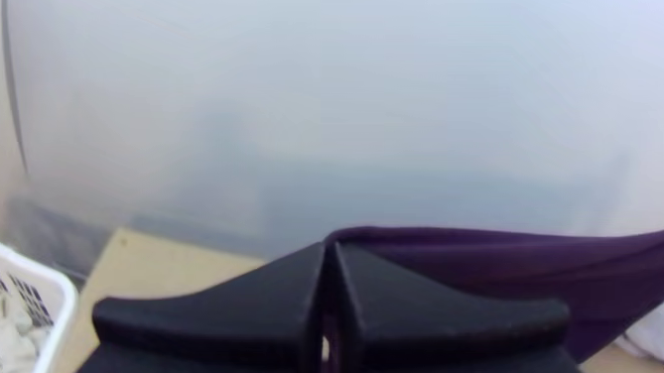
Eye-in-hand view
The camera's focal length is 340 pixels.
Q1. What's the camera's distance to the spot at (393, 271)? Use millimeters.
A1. Close to 74 mm.

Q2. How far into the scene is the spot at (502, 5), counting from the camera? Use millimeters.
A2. Depth: 389 mm.

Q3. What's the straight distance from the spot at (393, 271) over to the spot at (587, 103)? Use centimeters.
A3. They're about 60 cm apart.

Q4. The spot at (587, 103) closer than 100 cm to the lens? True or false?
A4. True.

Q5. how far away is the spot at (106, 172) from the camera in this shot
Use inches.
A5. It's roughly 22 in from the lens.

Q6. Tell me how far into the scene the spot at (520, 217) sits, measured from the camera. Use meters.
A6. Somewhere near 0.60 m.

